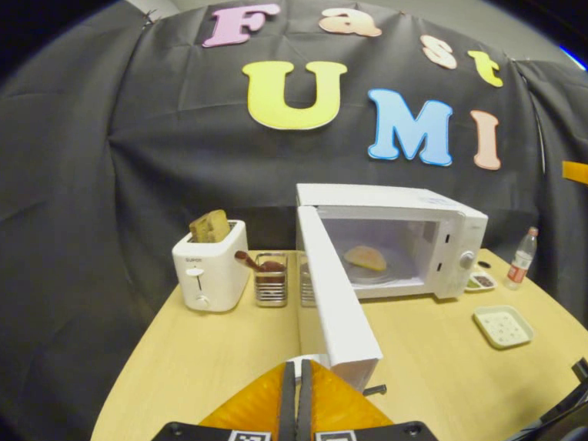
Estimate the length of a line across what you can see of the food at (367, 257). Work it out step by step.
True size ≈ 10.9 cm
Edge pixels: (348, 251), (387, 265)
Size in the image = √((387 - 348)² + (265 - 251)²) = 41 px
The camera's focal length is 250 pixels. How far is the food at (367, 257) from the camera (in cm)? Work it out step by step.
Depth = focal length × true size / size in the image = 250 × 10.9 / 41 = 66.5 cm
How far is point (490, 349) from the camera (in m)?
0.38
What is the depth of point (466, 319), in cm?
48.9
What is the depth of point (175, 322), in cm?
48.6
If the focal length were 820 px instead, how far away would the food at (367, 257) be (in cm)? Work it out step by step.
Depth = focal length × true size / size in the image = 820 × 10.9 / 41 = 218.0 cm
